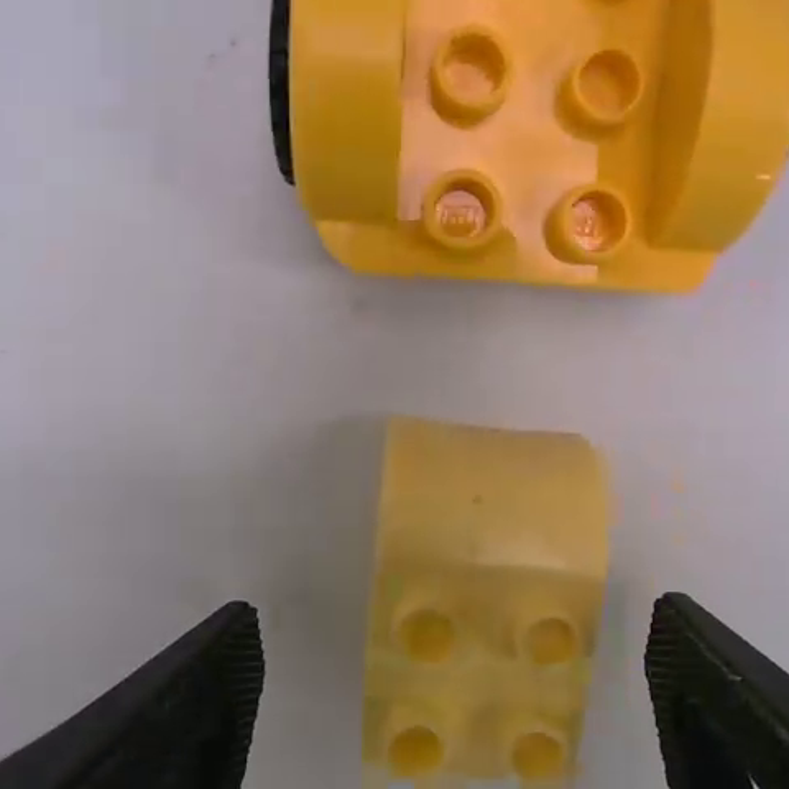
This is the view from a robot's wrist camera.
how much do we translate the arm in the plane normal to the approach direction to target the small yellow block
In meters, please. No need to be exact.
0.00 m to the right; 0.02 m up
Depth of the small yellow block from the viewer?
(A) 0.04 m
(B) 0.17 m
(C) 0.08 m
(D) 0.35 m
C
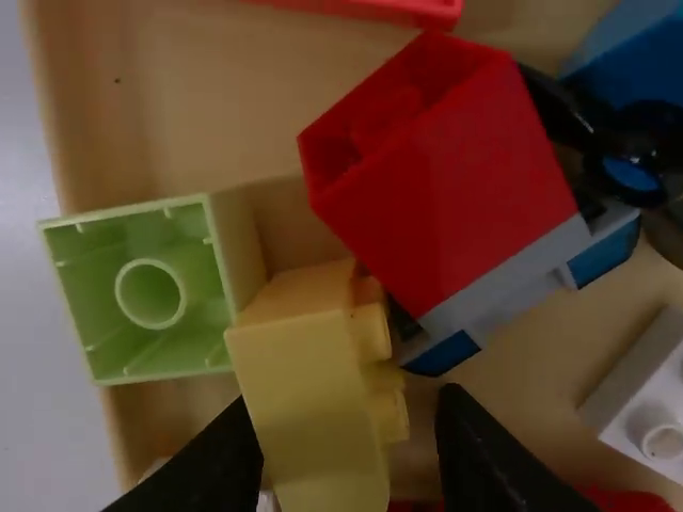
how much do we translate the arm in the plane normal to the approach direction to target the tilted red block located at [459, 180]
(A) 0.01 m to the right; 0.06 m up
(B) 0.01 m to the right; 0.06 m down
A
Depth of the tilted red block located at [459, 180] from the viewer?
(A) 0.06 m
(B) 0.13 m
A
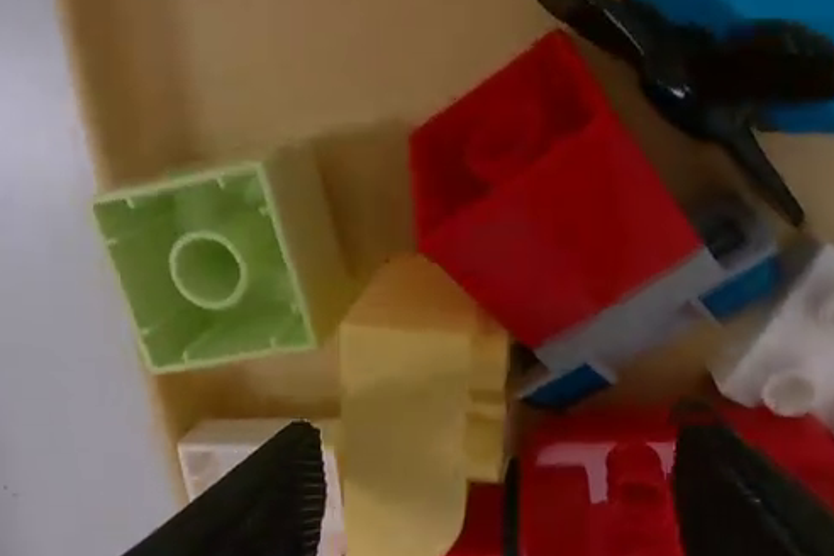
Depth of the pale yellow block located at [407, 428] from the viewer?
(A) 0.20 m
(B) 0.06 m
(C) 0.11 m
C
